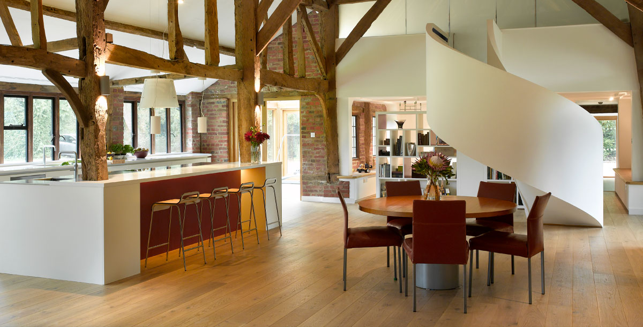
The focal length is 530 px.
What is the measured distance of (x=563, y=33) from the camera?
29.8ft

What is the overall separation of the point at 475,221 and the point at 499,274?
57 centimetres

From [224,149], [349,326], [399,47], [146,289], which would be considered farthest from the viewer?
[224,149]

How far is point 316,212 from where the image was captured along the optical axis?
31.0 ft

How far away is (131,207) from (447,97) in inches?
155

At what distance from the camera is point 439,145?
379 inches

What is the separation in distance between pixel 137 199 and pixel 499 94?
165 inches

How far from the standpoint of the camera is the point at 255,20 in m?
7.87

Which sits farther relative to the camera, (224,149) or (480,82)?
(224,149)

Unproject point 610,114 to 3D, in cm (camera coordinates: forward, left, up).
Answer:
(1209, -662, 112)

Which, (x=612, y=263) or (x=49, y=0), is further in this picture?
(x=49, y=0)

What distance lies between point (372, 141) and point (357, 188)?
2.23 m

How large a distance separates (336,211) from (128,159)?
4.28 metres

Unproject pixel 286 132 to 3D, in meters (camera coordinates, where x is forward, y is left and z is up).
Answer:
(14.53, 0.97, 0.86)

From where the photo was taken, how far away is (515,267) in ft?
17.9

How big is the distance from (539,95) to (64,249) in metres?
5.40

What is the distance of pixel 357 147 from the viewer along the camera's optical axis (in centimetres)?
1188

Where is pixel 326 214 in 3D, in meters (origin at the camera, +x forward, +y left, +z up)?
(9.20, -0.09, -0.88)

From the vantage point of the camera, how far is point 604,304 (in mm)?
4227

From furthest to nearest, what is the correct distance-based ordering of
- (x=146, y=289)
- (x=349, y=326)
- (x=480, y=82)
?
(x=480, y=82) → (x=146, y=289) → (x=349, y=326)

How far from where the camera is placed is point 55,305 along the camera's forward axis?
4.26m

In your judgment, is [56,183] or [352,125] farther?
[352,125]

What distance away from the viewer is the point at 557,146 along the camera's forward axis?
6496 mm
